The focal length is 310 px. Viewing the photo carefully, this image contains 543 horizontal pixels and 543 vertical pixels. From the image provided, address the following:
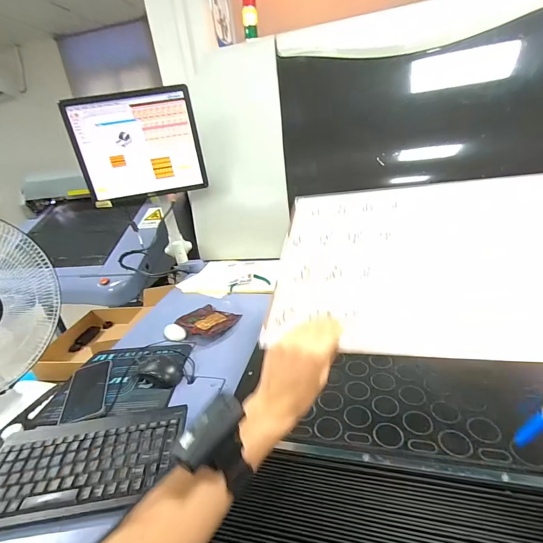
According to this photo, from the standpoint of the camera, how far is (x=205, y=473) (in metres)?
0.275

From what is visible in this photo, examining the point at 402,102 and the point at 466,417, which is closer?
the point at 466,417

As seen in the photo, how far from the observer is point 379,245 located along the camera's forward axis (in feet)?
1.748

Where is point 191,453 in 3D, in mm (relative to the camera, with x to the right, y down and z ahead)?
(-68, 154, 262)

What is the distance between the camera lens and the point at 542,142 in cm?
86.5

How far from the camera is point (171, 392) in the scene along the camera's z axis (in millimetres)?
602

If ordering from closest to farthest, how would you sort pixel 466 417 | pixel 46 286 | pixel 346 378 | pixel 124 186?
pixel 466 417 < pixel 346 378 < pixel 46 286 < pixel 124 186

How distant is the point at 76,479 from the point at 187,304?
1.773 feet

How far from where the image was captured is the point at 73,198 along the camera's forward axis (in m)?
2.429

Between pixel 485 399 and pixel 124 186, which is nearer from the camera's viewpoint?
pixel 485 399

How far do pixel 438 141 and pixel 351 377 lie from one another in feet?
2.822

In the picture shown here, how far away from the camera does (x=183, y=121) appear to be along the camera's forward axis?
98.0cm

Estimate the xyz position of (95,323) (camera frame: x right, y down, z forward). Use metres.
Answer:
(-0.796, 0.233, 1.399)

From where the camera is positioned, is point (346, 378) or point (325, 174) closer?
point (346, 378)

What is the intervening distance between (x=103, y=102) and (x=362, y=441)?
1.109 m

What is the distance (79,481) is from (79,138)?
929 mm

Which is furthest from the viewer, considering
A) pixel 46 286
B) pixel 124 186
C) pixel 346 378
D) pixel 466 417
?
pixel 124 186

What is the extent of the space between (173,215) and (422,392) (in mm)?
968

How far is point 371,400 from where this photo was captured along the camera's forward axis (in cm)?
52.6

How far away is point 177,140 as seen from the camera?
39.45 inches

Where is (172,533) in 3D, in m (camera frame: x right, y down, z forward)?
(-0.079, 0.209, 0.247)

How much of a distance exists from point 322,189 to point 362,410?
0.806 metres

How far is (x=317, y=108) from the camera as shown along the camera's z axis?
1.056 m
